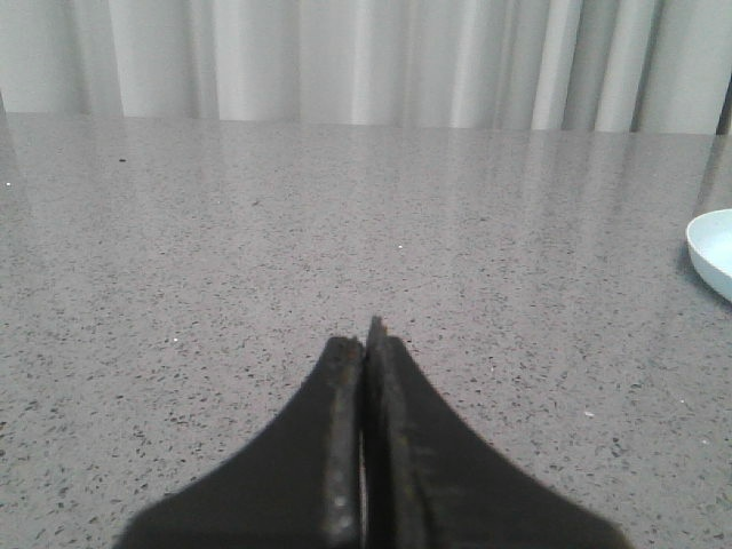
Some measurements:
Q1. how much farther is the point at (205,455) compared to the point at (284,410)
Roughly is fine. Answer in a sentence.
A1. Seen from the camera, the point at (205,455) lies further off than the point at (284,410) by about 12 cm.

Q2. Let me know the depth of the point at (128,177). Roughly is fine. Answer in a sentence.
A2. In this image, the depth of the point at (128,177) is roughly 50 cm.

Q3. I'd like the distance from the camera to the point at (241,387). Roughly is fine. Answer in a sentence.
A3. The depth of the point at (241,387) is 24 cm.

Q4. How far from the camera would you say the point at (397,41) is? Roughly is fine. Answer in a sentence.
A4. Measured from the camera, the point at (397,41) is 71 cm away.

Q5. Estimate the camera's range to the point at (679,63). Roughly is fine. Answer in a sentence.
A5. The point at (679,63) appears at a camera distance of 72 cm.

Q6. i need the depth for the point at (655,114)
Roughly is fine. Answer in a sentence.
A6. The range from the camera to the point at (655,114) is 76 cm.

